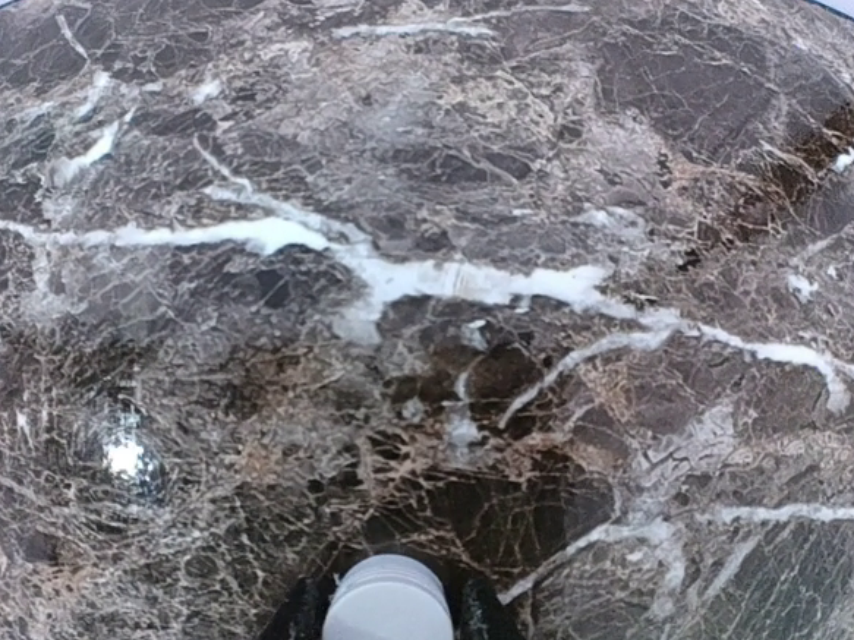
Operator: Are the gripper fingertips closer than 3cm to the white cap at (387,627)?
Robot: Yep
